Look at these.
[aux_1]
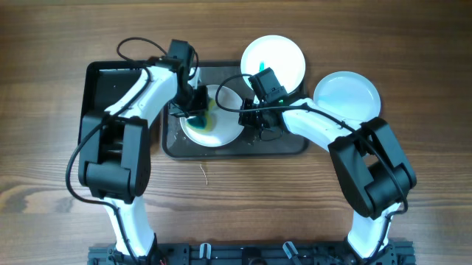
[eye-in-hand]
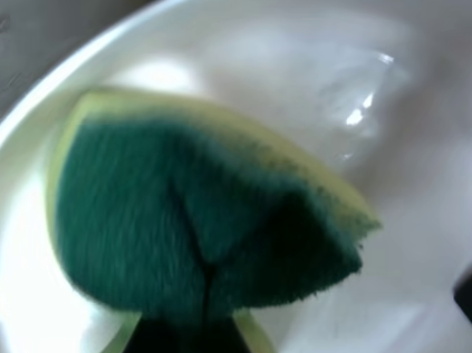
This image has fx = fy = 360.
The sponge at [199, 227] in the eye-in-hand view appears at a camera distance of 3 inches.
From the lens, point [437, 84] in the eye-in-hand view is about 4 inches away.
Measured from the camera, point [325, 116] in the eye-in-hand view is 4 inches away.
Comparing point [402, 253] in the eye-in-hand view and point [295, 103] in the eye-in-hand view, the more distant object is point [402, 253] in the eye-in-hand view.
